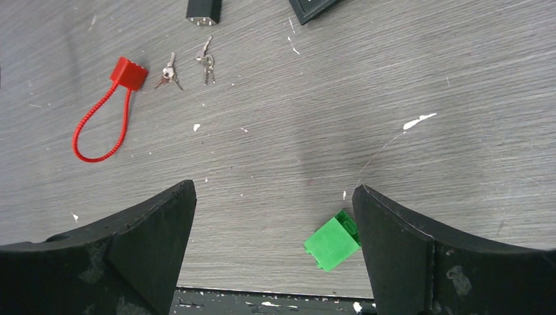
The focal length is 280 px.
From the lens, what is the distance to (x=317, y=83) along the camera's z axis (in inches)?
10.50

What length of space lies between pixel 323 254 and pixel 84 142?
0.389 metres

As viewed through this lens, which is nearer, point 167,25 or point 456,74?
point 456,74

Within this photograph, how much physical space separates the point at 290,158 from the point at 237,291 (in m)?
0.163

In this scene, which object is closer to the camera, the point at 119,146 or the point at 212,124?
the point at 212,124

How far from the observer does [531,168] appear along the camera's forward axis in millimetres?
203

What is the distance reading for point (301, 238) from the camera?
281mm

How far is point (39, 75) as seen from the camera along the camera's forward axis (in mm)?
462

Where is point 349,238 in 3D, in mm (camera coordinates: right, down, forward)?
(56, 65, 229)

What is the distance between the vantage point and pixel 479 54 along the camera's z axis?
0.213 m

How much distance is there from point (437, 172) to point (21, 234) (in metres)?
0.675

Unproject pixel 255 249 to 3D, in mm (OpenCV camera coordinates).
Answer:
(-26, 98, 304)

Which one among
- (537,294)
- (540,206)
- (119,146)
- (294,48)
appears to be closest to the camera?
(537,294)

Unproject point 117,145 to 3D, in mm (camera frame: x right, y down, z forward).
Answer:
(-220, -18, 381)

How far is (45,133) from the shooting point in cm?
46.3

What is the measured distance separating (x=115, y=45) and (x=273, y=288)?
0.371 meters

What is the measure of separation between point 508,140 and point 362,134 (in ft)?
0.349

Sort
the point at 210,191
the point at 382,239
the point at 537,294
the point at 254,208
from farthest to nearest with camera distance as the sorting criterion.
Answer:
the point at 210,191
the point at 254,208
the point at 382,239
the point at 537,294

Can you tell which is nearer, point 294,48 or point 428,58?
point 428,58

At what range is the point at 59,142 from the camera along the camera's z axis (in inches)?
17.58

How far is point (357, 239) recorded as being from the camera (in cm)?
23.1

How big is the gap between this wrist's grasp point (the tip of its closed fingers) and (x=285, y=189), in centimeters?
13.8

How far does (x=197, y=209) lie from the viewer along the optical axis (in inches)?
13.17

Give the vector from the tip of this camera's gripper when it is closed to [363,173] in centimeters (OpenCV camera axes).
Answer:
(7.8, -0.3, 10.4)

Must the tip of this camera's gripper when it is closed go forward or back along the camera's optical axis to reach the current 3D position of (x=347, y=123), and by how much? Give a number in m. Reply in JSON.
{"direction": "forward", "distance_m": 0.107}

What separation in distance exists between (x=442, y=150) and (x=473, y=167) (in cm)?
2.5

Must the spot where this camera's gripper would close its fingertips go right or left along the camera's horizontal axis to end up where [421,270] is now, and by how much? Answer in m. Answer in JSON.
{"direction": "right", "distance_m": 0.043}
